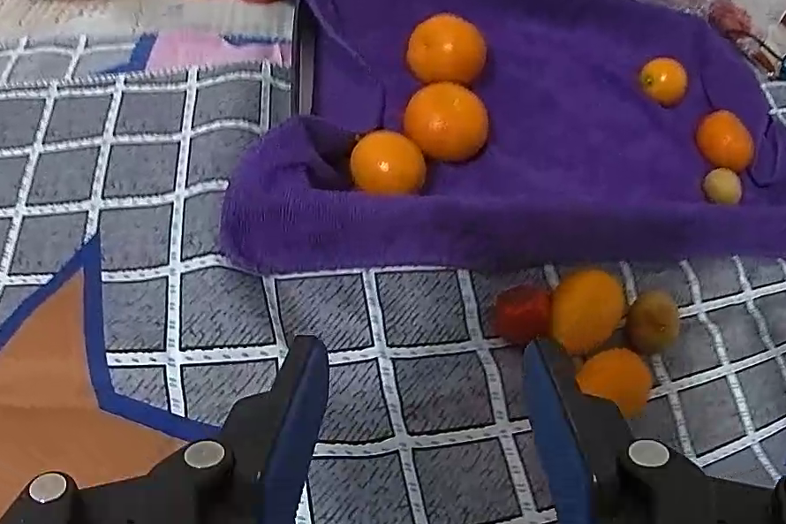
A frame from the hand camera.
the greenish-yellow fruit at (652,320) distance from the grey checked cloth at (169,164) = 0.23 metres
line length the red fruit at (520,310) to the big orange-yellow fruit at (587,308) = 0.03 metres
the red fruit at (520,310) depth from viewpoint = 0.22 metres
